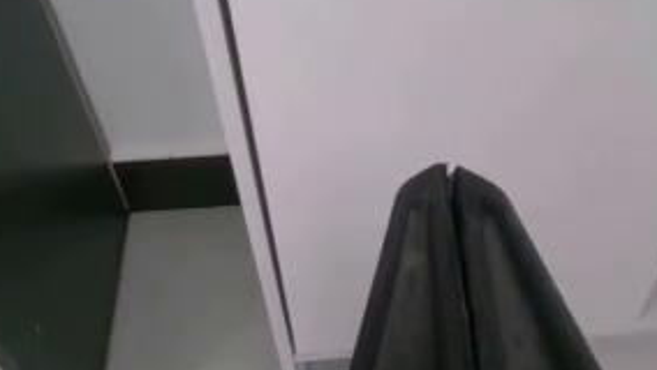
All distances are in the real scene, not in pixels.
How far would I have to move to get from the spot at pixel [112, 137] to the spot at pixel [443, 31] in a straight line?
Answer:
404 millimeters
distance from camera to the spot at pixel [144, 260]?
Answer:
636 millimeters
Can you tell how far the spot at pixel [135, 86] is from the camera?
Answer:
598 millimeters
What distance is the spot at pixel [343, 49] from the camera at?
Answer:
293 millimeters
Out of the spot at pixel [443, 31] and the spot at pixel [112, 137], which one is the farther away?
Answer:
the spot at pixel [112, 137]
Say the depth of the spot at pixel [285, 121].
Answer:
319 millimeters
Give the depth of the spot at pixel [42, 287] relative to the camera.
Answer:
490 millimeters
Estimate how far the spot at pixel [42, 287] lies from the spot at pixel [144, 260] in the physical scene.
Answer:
149 millimeters
